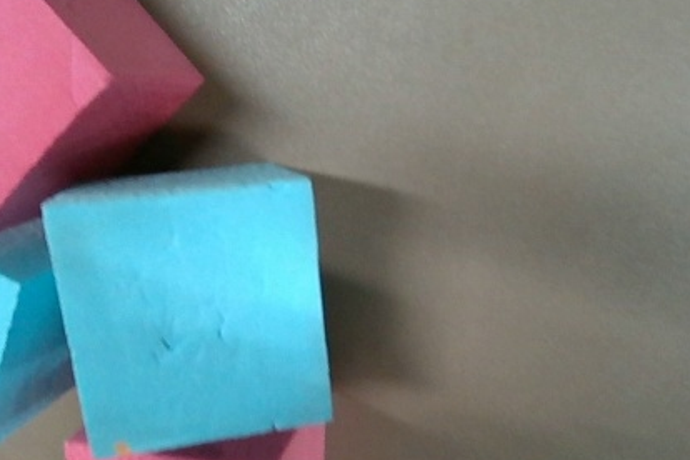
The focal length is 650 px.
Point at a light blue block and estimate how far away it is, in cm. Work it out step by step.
Position in the image: (187, 272)
Opposite edges: (65, 327), (318, 285)
Apparent span = sqrt((318 - 65)**2 + (327 - 285)**2) = 256 px
Physical span ~ 5.8 cm
Distance = focal length * physical span / apparent span = 650 * 5.8 / 256 = 14.7 cm
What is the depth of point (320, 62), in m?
0.19
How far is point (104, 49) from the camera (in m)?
0.15
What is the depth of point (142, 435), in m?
0.15
